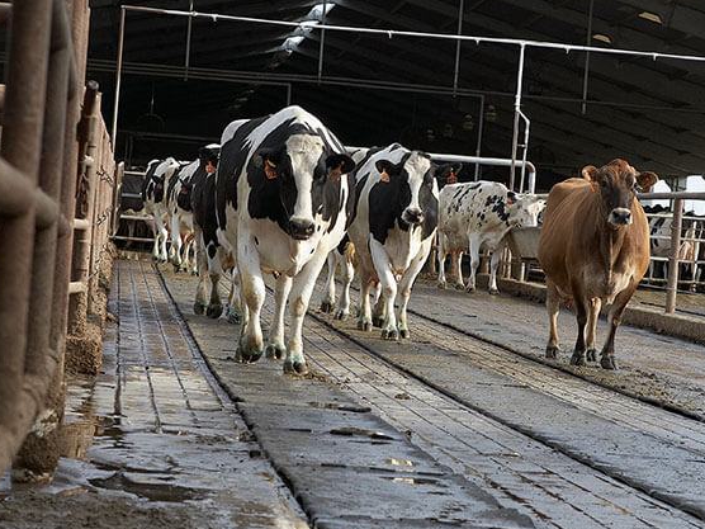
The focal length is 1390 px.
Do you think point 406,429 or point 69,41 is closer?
point 69,41

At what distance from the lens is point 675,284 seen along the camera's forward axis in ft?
51.0

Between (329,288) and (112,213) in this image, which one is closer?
(329,288)

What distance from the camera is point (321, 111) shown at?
52.0m

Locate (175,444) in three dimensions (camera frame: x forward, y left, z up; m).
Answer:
(5.46, 0.69, -0.70)

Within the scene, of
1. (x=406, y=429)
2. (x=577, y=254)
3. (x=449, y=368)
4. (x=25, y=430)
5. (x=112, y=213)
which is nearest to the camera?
(x=25, y=430)

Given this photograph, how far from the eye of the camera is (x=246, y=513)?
13.7 feet

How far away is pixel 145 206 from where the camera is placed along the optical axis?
27.5 metres

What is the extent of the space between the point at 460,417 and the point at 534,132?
38904 millimetres

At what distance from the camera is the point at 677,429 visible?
7281 mm

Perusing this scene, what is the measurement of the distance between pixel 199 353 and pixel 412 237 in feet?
12.4

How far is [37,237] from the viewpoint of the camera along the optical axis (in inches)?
102

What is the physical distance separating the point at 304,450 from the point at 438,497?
0.98m

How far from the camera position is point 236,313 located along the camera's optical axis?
13088 millimetres

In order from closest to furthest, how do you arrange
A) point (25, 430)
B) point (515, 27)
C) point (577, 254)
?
point (25, 430)
point (577, 254)
point (515, 27)

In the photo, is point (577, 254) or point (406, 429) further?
point (577, 254)

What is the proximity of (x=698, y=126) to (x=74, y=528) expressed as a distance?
34.4 m

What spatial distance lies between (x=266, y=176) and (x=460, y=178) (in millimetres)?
25958

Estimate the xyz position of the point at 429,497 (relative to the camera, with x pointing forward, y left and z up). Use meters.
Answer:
(4.63, -0.26, -0.78)

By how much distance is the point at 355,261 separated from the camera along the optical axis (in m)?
14.5

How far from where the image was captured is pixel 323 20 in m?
36.0

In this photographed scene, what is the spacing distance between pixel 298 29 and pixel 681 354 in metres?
27.3

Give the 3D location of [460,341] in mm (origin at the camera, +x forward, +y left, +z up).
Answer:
(12451, -972, -692)
